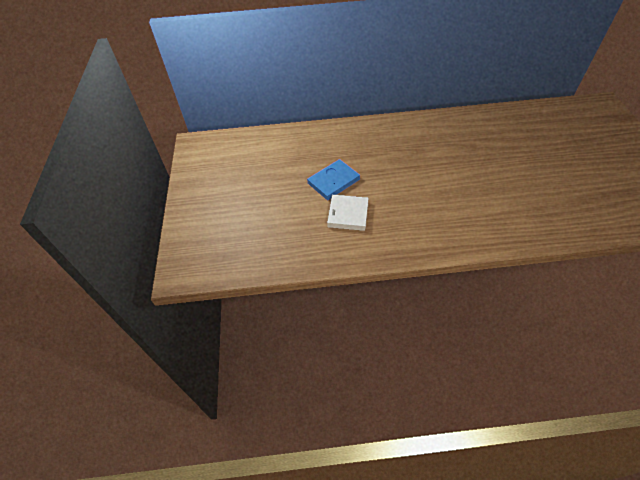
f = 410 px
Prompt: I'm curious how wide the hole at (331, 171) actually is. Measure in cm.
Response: 3

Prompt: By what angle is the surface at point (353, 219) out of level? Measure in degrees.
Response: 1

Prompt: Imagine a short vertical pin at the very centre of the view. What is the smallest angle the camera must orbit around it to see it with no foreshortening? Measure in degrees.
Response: 53

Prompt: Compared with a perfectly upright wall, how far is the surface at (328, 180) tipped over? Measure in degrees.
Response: 88

